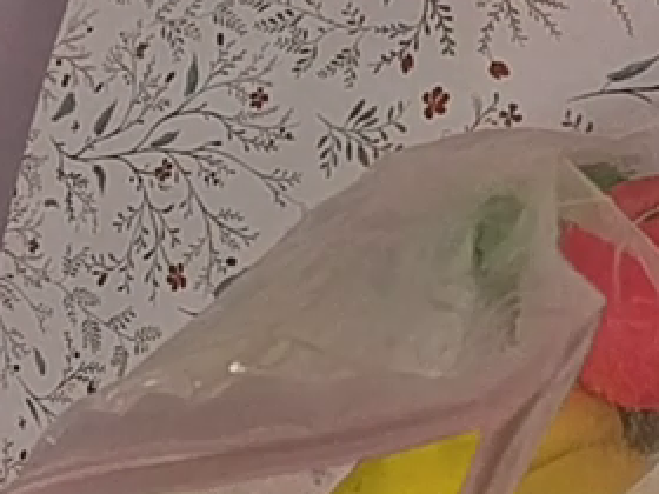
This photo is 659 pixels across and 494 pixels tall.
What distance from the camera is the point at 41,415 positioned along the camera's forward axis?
0.589 metres

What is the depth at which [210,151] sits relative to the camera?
1.688 ft

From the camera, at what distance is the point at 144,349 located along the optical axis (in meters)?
0.527

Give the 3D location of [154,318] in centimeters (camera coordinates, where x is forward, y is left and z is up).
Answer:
(52.4, 11.6, -4.7)

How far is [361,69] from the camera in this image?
45.1 centimetres

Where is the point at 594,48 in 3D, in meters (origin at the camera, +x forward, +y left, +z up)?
(0.369, -0.128, 0.098)

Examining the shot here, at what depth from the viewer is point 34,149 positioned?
0.648m

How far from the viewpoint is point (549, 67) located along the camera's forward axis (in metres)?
0.382

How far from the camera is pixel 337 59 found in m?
0.463

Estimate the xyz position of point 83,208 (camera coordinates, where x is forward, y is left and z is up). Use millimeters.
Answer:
(591, 187, 29)

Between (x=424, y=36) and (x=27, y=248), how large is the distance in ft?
1.254

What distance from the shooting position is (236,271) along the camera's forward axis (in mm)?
485

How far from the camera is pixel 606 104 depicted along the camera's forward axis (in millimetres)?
362
